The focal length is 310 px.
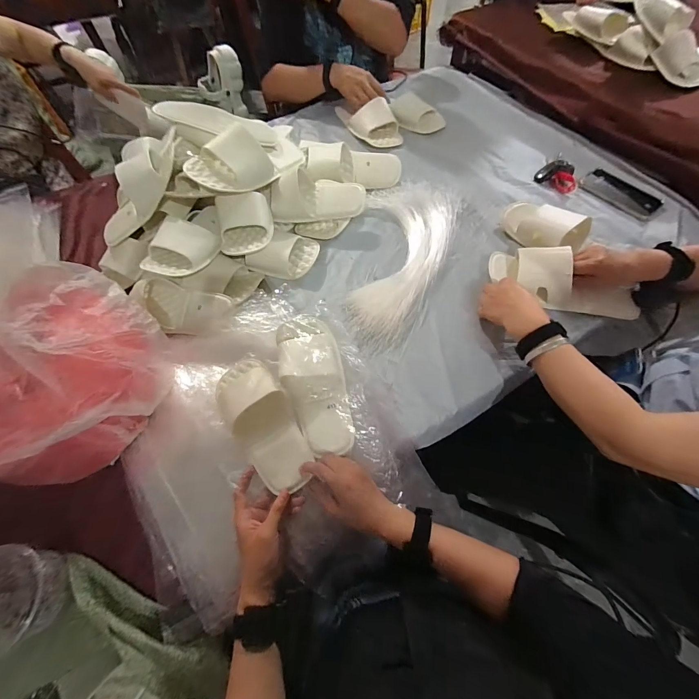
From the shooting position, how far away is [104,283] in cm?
45.4

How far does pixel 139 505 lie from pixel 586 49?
137.9 cm

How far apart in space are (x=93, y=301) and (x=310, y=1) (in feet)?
3.068

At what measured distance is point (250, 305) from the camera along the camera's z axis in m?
0.580

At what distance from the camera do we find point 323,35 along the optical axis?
0.863m

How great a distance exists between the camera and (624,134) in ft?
2.298

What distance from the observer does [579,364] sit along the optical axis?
0.427 metres

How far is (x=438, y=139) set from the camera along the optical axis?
82.9 centimetres

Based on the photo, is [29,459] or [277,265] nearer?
[29,459]

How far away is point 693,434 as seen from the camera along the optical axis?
335 mm

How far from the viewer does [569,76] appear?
75.1 centimetres

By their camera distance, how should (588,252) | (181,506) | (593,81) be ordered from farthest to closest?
(593,81)
(588,252)
(181,506)

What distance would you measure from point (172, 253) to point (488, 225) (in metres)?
0.630

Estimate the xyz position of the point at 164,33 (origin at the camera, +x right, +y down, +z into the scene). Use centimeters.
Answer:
(-96.2, -164.7, 163.8)

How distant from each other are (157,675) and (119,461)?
273 millimetres

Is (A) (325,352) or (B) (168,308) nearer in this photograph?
(A) (325,352)

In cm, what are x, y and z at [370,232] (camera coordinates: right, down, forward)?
(4.6, -25.7, 69.3)

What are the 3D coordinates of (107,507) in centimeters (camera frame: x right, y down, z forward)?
(-35.6, 23.3, 46.3)

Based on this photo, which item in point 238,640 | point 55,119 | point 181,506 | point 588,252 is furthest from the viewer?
point 55,119

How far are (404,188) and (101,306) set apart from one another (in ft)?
2.077

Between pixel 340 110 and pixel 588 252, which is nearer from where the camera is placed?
pixel 588 252

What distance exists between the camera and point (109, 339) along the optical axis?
1.337 ft

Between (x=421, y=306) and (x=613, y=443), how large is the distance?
0.341 metres
